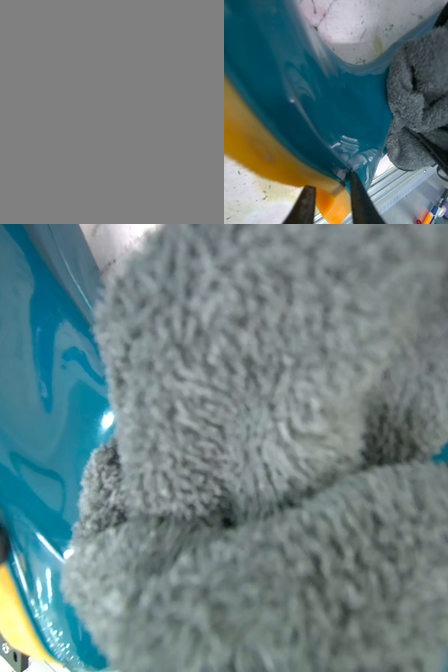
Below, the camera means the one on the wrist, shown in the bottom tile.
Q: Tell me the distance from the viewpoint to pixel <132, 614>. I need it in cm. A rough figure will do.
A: Roughly 6 centimetres.
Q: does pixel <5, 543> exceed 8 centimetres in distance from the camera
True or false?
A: True.
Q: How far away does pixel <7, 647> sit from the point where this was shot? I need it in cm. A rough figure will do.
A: 27 centimetres from the camera.
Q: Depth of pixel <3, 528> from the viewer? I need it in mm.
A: Around 137 millimetres.
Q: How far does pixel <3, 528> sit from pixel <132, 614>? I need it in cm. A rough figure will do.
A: It comes to 11 centimetres.
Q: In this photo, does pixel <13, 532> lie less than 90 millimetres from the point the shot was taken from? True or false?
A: False.
